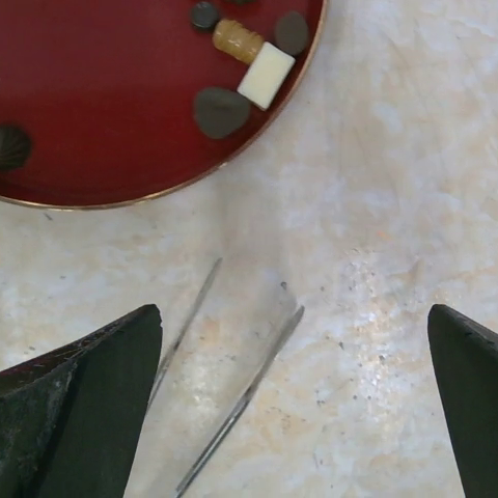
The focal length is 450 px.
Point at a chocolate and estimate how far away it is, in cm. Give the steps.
Pixel: (222, 108)
Opposite edges: (193, 113), (249, 113)
Apparent size = 249 - 193 = 56 px
Actual size ~ 3.4 cm
Depth = focal length * actual size / apparent size = 450 * 3.4 / 56 = 27.3 cm
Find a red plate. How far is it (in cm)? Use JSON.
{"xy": [87, 70], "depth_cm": 28.3}
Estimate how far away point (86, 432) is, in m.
0.095
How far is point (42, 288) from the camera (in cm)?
28.5
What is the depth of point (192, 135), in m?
0.291
